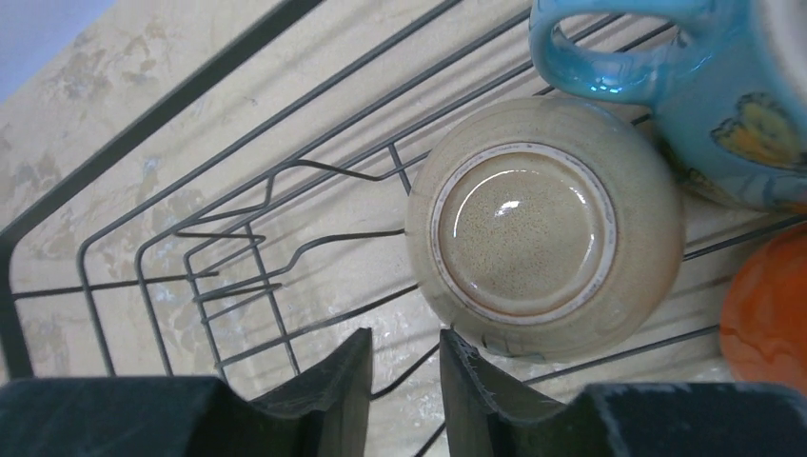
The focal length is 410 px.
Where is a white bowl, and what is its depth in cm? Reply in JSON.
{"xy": [544, 216], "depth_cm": 12.9}
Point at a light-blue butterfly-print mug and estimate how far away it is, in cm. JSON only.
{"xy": [718, 83], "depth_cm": 9.0}
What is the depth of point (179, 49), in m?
0.308
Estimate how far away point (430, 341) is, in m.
0.235
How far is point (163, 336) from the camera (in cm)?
32.3
